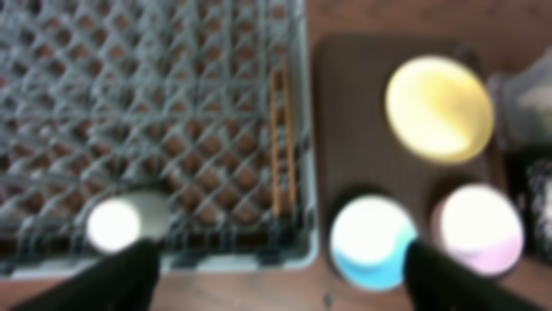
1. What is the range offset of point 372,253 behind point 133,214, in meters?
0.105m
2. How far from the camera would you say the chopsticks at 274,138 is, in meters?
0.429m
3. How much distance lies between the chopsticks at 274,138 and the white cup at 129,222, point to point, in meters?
0.223m
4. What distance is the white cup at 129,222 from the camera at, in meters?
0.305m
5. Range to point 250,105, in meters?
0.446m
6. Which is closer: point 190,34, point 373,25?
Point 190,34
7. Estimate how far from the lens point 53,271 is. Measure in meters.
0.291m
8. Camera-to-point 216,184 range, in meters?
0.420m
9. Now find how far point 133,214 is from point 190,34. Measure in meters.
0.289m
